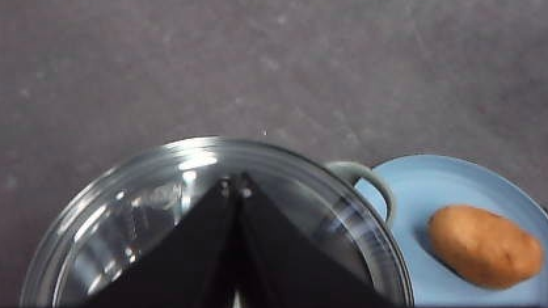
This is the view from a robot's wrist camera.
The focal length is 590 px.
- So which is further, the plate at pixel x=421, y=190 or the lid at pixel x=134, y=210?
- the plate
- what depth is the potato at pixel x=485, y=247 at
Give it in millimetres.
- around 495 mm
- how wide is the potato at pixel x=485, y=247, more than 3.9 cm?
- yes
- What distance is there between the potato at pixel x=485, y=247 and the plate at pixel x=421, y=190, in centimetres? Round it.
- around 11 cm
